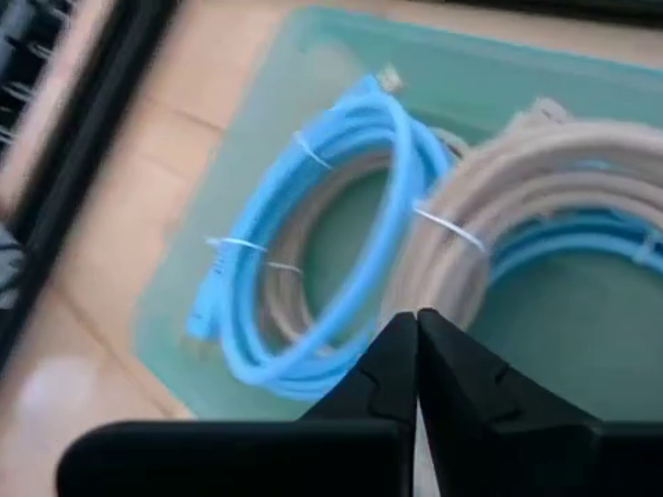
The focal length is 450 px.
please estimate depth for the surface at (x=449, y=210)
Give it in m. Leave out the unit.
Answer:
0.153
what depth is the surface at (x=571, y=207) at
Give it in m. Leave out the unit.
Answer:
0.151
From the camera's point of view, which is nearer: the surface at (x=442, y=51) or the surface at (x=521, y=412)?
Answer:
surface at (x=521, y=412)
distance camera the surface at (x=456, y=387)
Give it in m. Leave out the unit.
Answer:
0.068
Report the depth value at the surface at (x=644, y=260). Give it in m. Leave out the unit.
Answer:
0.154
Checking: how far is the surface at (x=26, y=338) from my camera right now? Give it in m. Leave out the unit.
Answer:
0.409
